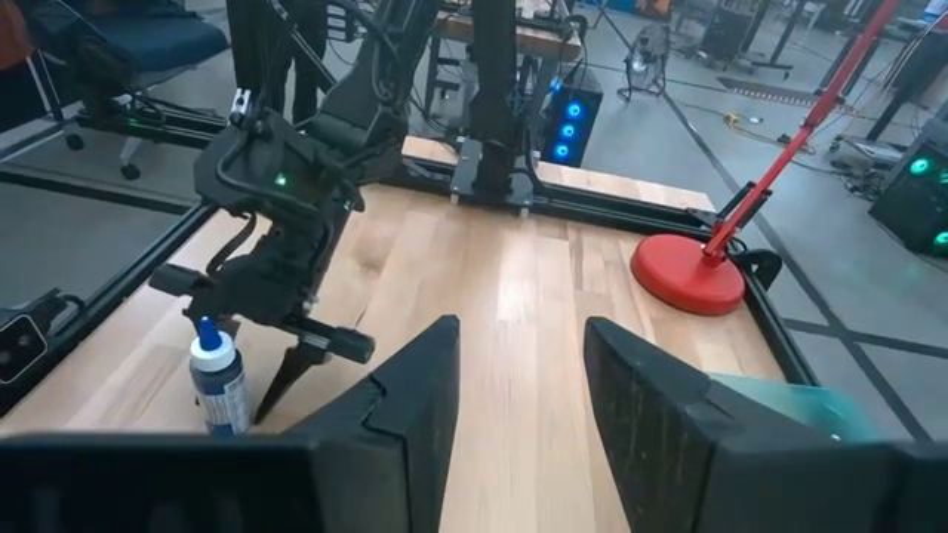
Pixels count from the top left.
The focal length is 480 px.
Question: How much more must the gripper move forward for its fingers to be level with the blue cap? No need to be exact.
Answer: 202 mm

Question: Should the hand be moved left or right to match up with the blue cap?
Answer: Left

